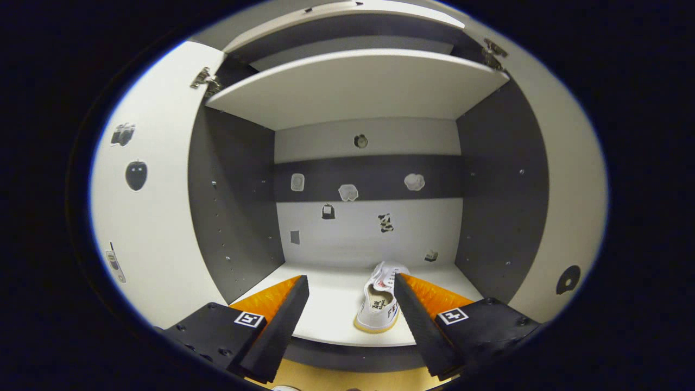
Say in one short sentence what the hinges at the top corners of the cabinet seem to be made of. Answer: The hinges seem to be made of metal.
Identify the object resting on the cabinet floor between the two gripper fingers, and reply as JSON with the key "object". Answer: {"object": "shoe"}
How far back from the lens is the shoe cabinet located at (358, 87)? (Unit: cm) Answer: 23.0 cm
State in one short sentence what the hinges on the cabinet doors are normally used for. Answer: They let the doors swing open and closed while staying attached to the cabinet.
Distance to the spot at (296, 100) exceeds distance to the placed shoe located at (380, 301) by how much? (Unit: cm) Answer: 4.9 cm
